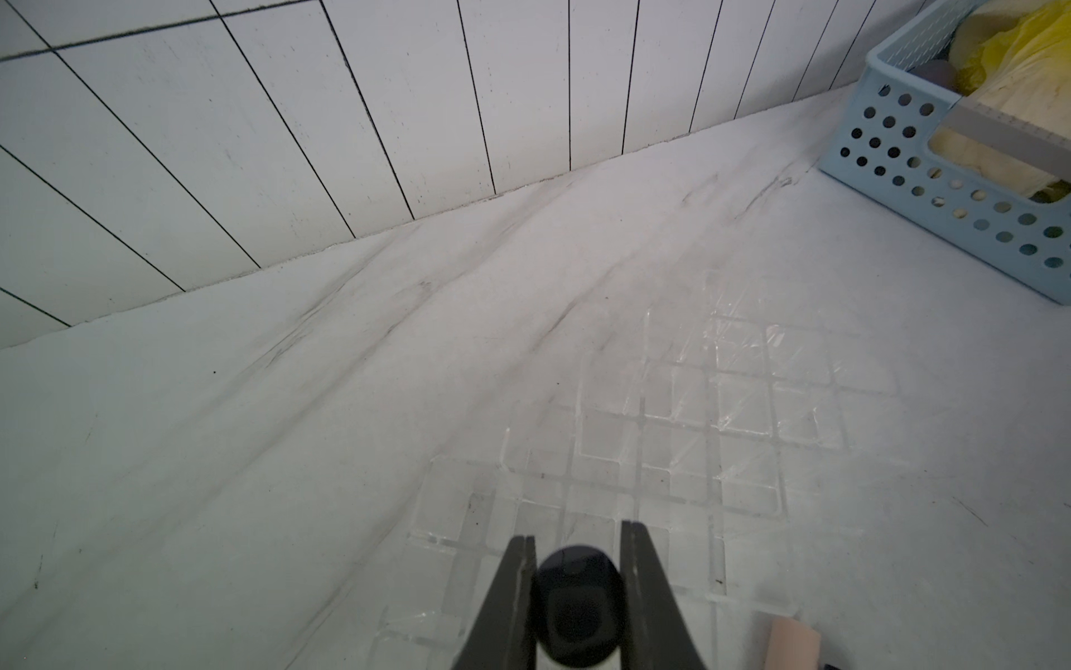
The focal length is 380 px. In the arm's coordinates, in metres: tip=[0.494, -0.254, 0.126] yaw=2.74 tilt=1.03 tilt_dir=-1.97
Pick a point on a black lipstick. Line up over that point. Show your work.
Black lipstick: at (577, 609)
Where the gripper would land: (554, 549)
Error right in the picture ≈ 0.004 m
Error up in the picture ≈ -0.011 m
Picture right, in the arm's axes = (cos(yaw), sin(yaw)) = (cos(2.74), sin(2.74)) = (-0.920, 0.391)
Picture up, in the arm's axes = (-sin(yaw), cos(yaw)) = (-0.391, -0.920)
Move = error right · picture right + error up · picture up = 0.004 · (-0.920, 0.391) + (-0.011) · (-0.391, -0.920) = (0.001, 0.012) m
Goal = tip + move = (0.494, -0.254) + (0.001, 0.012) = (0.495, -0.242) m
Distance to move = √(0.001² + 0.012²) = 0.012 m
Lined up before moving (within 0.02 m)? 0.012 < 0.02, so yes
